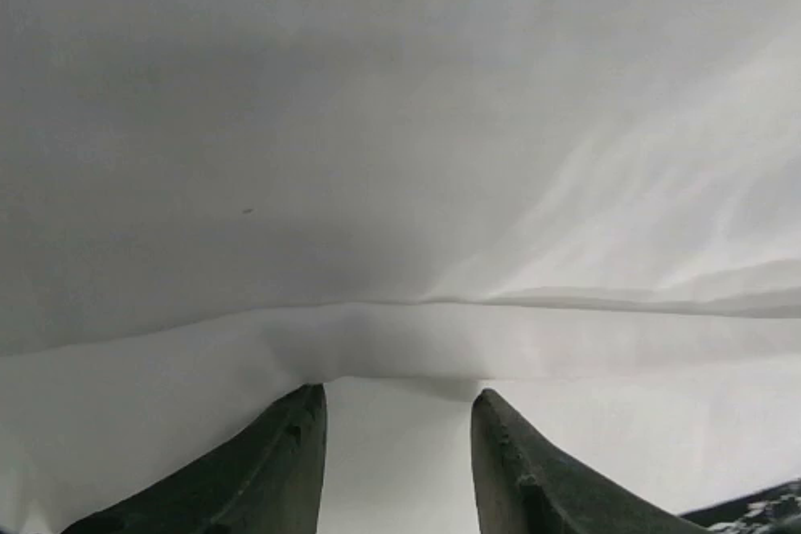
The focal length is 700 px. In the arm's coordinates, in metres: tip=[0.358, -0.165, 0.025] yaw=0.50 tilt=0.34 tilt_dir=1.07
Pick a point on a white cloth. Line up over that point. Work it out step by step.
White cloth: at (647, 169)
Going straight down, the gripper lands at: (388, 380)
Gap right in the picture ≈ 0.055 m
Gap up in the picture ≈ 0.042 m
Picture right, in the arm's axes = (cos(yaw), sin(yaw)) = (cos(0.50), sin(0.50)) = (0.878, 0.479)
Picture up, in the arm's axes = (-sin(yaw), cos(yaw)) = (-0.479, 0.878)
Move = gap right × picture right + gap up × picture up = 0.055 × (0.878, 0.479) + 0.042 × (-0.479, 0.878) = (0.028, 0.063) m
Goal = tip + move = (0.358, -0.165) + (0.028, 0.063) = (0.386, -0.102) m
Length of the move = √(0.028² + 0.063²) = 0.069 m
Lined up already (within 0.02 m)? 0.069 ≥ 0.02, so no
